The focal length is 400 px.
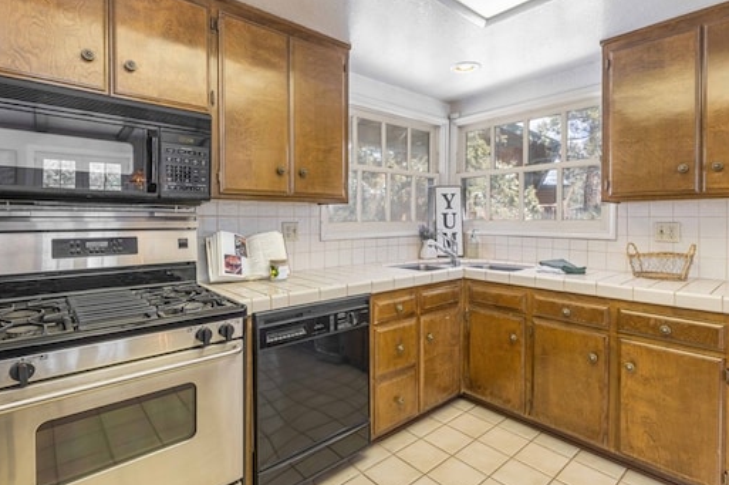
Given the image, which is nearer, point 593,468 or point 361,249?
point 593,468

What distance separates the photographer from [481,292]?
97.5 inches

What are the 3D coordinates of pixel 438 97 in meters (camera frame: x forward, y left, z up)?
(3.25, -0.62, 1.21)

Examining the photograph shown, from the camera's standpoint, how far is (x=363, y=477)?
197 cm

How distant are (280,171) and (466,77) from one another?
1584 millimetres

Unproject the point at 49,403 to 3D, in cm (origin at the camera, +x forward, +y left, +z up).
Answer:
(118, 88, -45)

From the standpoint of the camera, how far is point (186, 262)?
1.96m

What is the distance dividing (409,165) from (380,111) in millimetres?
538

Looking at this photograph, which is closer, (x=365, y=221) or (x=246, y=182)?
(x=246, y=182)

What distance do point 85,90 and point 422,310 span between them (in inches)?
73.6

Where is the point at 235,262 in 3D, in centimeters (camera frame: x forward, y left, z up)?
(211, 67, -10)

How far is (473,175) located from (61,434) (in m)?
2.99

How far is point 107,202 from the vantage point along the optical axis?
5.68 ft

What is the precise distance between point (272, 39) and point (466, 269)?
173 cm

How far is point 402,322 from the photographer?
2226 mm

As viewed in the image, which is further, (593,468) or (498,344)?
(498,344)

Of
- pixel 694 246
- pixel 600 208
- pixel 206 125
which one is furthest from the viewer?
pixel 600 208

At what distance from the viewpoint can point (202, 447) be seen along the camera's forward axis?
1487 mm

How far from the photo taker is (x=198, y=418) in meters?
1.47

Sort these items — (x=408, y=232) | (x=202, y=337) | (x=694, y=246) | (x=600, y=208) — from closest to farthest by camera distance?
(x=202, y=337) < (x=694, y=246) < (x=600, y=208) < (x=408, y=232)

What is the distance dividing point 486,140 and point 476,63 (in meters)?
0.89

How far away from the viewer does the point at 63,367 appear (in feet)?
3.92

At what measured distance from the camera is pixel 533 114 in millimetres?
2908
